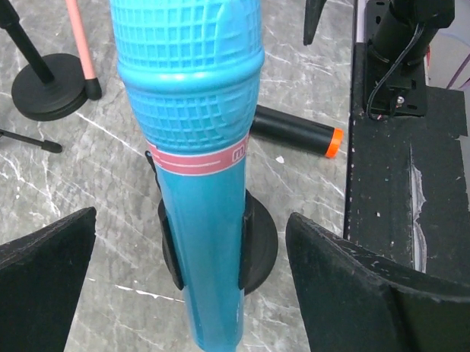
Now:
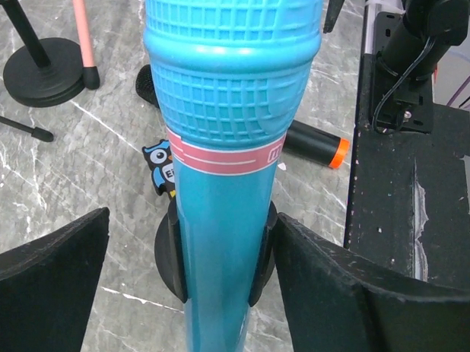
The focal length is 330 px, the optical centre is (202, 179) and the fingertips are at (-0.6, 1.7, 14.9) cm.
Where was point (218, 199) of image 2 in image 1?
[195, 196]
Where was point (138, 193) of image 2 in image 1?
[144, 195]
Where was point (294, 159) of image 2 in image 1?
[292, 151]
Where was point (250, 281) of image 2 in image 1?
[237, 267]
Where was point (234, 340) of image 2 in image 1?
[232, 324]
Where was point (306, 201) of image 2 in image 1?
[305, 192]
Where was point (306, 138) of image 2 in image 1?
[300, 131]
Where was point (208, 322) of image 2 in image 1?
[205, 307]
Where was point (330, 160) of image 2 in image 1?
[325, 150]
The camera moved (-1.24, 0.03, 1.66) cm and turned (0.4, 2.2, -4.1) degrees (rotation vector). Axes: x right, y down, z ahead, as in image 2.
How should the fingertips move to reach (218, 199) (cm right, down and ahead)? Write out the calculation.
Same point in image 1: (195, 196)
Lens distortion: small
Corrected for the turn = (195, 196) rotated by (-0.4, -2.2, 4.1) degrees = (181, 197)
Parallax in x = 181 − 218 = -37 px
Pixels from centre = 181 − 202 = -21 px
Depth = (focal length × move right − pixels from centre × move ahead) ÷ parallax = (330 × (-1.24) − (-21) × 1.66) ÷ (-37) = (-409.2 − (-34.86)) ÷ (-37) = -374.34 ÷ (-37) = 10.1 cm
Right of the camera = (x − centre x) × depth ÷ focal length = (218 − 202) × 10.1 ÷ 330 = 0.5 cm
Down from the camera = (y − centre y) × depth ÷ focal length = (199 − 179) × 10.1 ÷ 330 = 0.6 cm
Offset = (right, down, depth) − fingertips = (0.5, 0.6, 10.1) − (-0.6, 1.7, 14.9) = (1.1, -1.1, -4.8) cm
If I closed now, would that point be between the fingertips? no
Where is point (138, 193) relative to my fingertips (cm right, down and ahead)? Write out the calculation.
Same point in image 1: (144, 195)
Lens distortion: small
Corrected for the turn = (144, 195) rotated by (-0.4, -2.2, 4.1) degrees = (130, 193)
Parallax in x = 130 − 138 = -8 px, too small to triangulate
Depth ≈ 34.7 cm
Right of the camera = (x − centre x) × depth ÷ focal length = (138 − 202) × 34.7 ÷ 330 = -6.7 cm
Down from the camera = (y − centre y) × depth ÷ focal length = (193 − 179) × 34.7 ÷ 330 = 1.5 cm
Offset = (right, down, depth) − fingertips = (-6.7, 1.5, 34.7) − (-0.6, 1.7, 14.9) = (-6.1, -0.2, 19.8) cm
If I closed now, would that point be between the fingertips? no
